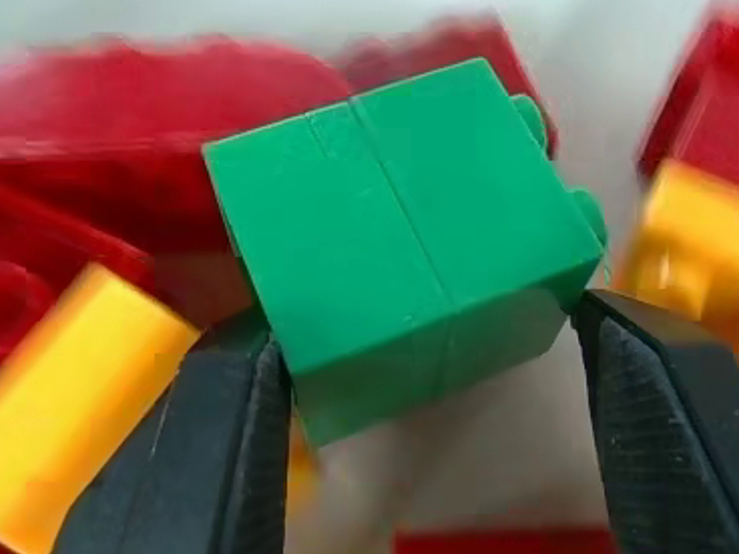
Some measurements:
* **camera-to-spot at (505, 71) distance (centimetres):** 12.4
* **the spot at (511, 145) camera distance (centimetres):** 9.5
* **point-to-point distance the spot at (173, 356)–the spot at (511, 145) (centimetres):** 4.8
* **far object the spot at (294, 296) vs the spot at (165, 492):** spot at (294, 296)
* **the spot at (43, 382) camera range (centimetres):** 9.2
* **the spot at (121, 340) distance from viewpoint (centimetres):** 9.5
